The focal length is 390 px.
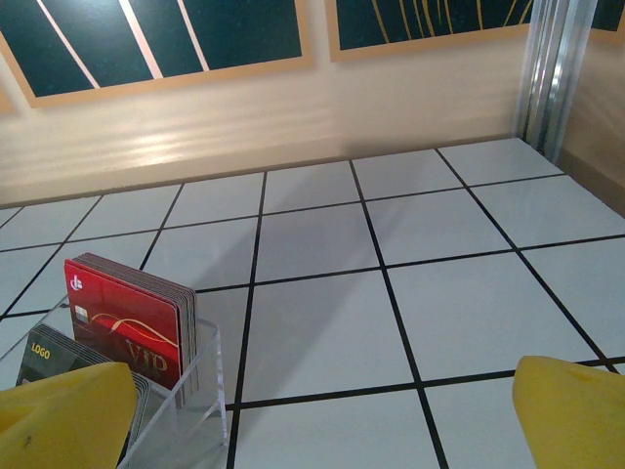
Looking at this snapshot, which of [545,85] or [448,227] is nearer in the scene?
[448,227]

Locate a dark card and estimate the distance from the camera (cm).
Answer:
(59, 361), 18.0 cm

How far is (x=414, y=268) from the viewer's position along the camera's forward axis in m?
0.285

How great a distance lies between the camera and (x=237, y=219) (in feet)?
1.233

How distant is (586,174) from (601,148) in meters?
0.033

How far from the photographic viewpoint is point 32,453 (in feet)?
0.206

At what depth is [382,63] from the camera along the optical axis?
0.432m

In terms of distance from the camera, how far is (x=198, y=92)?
0.439 m

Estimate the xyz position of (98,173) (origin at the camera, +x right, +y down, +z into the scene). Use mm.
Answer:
(-270, -82, 483)

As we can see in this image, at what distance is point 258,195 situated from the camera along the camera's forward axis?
0.408 m

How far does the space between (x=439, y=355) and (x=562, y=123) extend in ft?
1.208

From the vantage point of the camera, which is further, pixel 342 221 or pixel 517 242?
pixel 342 221

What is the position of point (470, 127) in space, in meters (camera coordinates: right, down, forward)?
(0.195, -0.137, 0.474)

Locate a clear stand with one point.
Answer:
(200, 392)

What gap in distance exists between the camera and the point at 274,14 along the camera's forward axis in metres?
0.403

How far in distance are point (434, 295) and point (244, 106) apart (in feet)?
1.032

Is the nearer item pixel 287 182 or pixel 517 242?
pixel 517 242

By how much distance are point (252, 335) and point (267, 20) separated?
0.332 m

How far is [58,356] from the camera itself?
0.181 m
